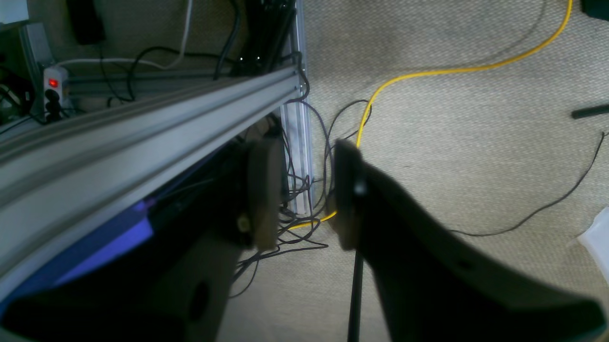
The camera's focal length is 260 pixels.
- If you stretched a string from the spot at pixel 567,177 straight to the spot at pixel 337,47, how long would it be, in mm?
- around 598 millimeters
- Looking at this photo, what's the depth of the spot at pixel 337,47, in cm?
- around 59.3 centimeters
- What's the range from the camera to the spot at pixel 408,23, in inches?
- around 21.2 inches
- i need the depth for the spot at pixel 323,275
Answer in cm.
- around 92.0 centimeters
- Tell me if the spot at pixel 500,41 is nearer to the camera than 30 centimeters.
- no
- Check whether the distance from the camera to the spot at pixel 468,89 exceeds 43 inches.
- no
